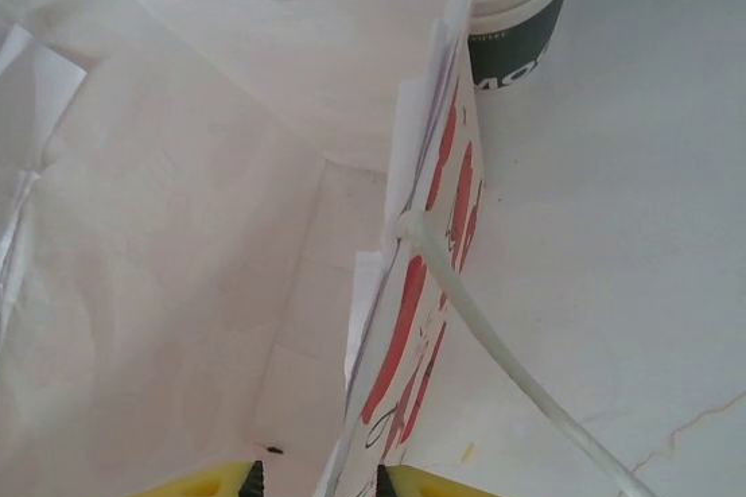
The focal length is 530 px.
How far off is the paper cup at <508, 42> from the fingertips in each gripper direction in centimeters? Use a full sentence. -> The hand-frame displacement from the fingertips to the paper cup at <508, 42> is 9.3 cm to the right, 6.9 cm up and 22.1 cm forward.
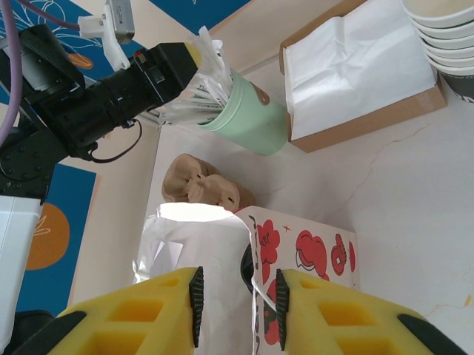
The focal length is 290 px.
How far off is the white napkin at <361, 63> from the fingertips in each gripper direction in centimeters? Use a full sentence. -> The hand-frame displacement from the fingertips to the white napkin at <361, 63> is 17.8 cm to the right, 3.2 cm up and 38.5 cm forward.
